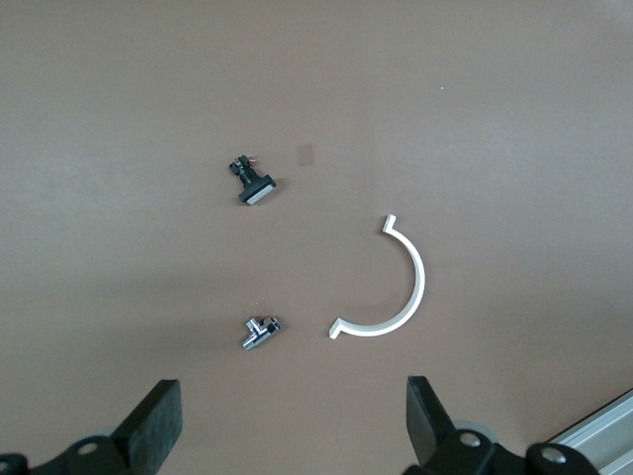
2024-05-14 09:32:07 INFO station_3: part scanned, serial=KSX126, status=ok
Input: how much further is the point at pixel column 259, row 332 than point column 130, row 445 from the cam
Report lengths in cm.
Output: 43.3cm.
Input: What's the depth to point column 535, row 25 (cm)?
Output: 53.0cm.
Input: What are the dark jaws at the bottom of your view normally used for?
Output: They are used for gripping and picking up objects.
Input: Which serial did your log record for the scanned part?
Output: KSX126
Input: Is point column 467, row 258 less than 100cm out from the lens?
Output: Yes.
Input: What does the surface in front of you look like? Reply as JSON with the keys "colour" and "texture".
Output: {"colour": "beige-brown", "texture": "smooth and plain"}
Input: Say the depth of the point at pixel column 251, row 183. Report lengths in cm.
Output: 52.2cm.
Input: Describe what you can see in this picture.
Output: A white curved piece, a small black part with a pale end and a small shiny metal fitting lie spread out on a plain brownish surface, with dark gripper fingers at the bottom edge.
